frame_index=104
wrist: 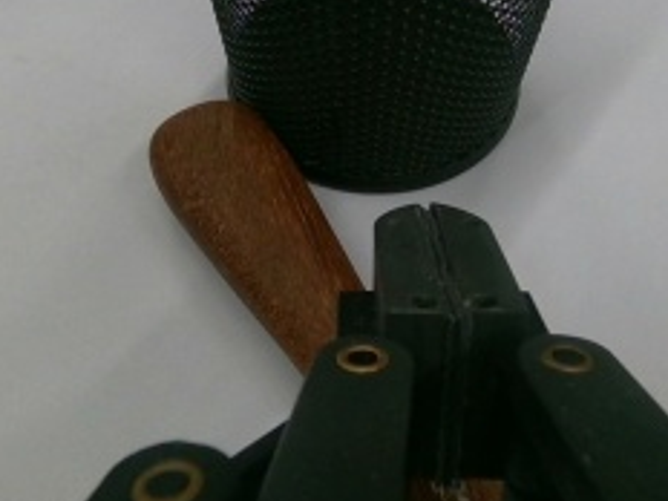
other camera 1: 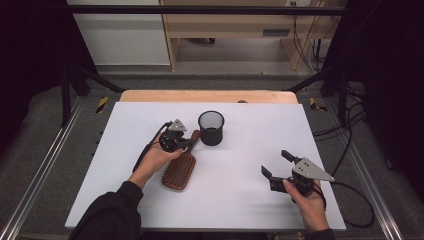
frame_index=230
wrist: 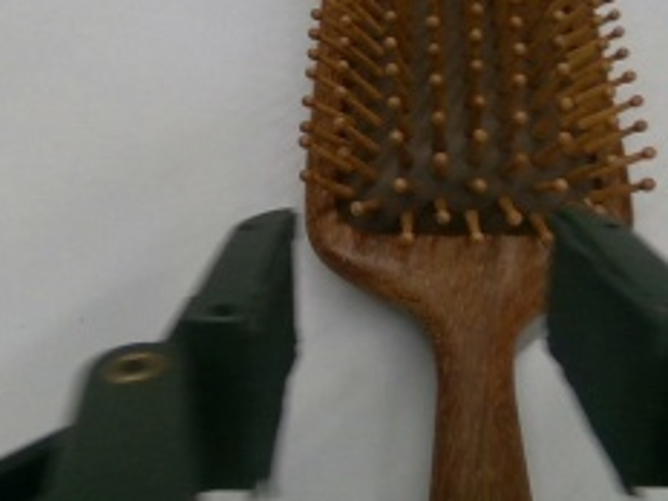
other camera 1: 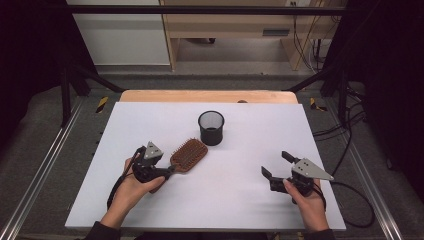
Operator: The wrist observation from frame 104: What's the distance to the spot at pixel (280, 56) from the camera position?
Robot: 133 mm
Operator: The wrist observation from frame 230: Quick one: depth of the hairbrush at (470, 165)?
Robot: 147 mm
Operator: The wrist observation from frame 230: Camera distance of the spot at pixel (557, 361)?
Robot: 97 mm
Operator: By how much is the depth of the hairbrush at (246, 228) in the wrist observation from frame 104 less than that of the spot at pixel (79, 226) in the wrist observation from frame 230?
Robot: 41 mm
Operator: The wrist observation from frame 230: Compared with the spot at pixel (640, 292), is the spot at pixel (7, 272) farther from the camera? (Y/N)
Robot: Y
